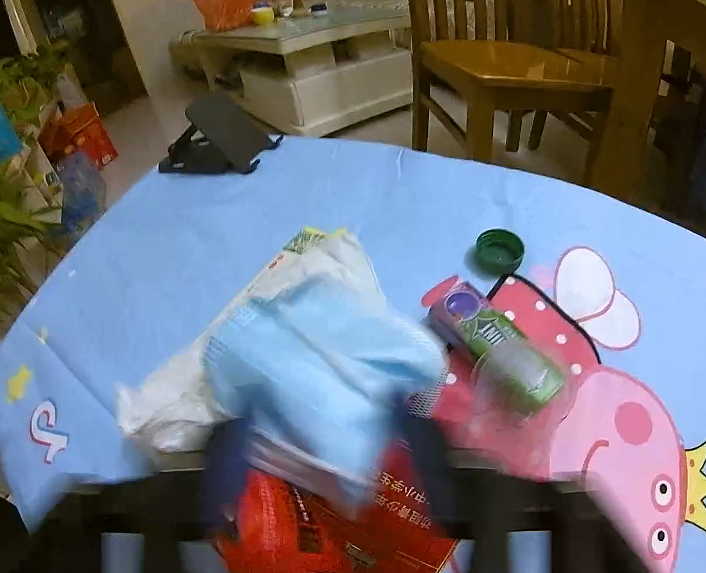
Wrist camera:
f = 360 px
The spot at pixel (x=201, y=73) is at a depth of 2.21 metres.
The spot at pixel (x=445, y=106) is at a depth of 1.42 metres.
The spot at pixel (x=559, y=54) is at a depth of 0.75 metres.
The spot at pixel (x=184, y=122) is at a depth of 1.76 metres.
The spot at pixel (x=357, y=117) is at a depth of 1.30 metres.
